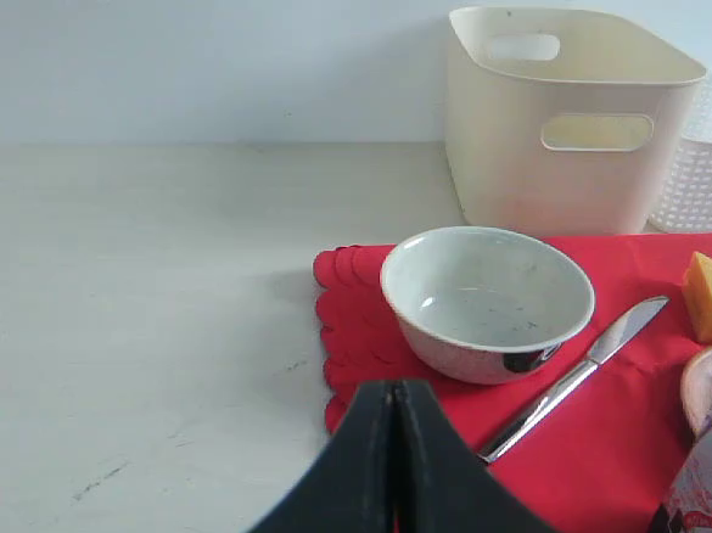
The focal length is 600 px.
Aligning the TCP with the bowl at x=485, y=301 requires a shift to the right.
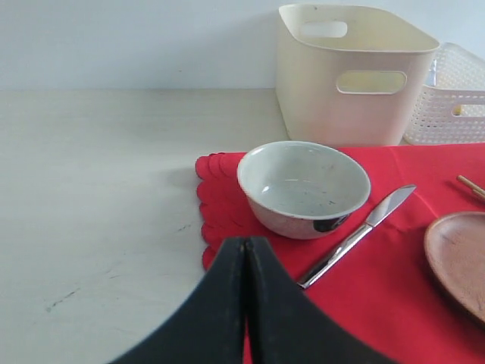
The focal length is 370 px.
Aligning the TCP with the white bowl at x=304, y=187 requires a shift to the right.
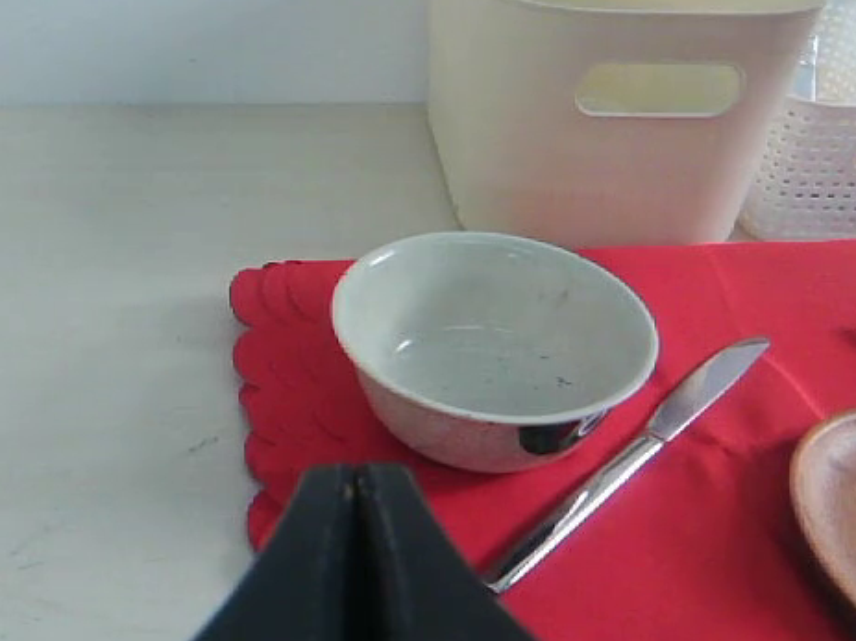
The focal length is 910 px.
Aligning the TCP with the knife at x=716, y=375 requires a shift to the right.
